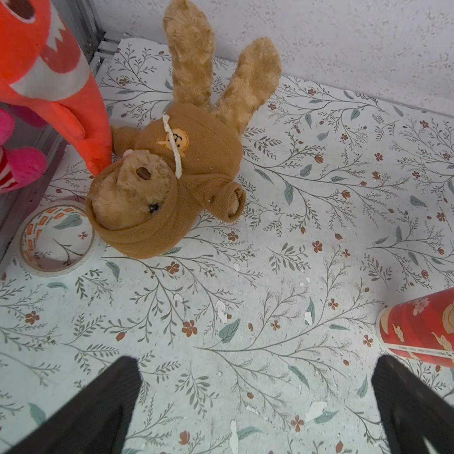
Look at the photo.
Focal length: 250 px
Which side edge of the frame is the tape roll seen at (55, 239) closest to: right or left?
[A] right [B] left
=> [B]
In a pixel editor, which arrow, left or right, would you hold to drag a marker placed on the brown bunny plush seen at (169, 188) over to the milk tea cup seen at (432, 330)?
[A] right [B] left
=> [A]
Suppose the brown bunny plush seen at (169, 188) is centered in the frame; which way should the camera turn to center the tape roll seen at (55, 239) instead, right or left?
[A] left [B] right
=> [A]
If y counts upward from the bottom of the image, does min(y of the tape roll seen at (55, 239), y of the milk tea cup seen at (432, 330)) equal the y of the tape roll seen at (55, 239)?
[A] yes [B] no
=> [B]
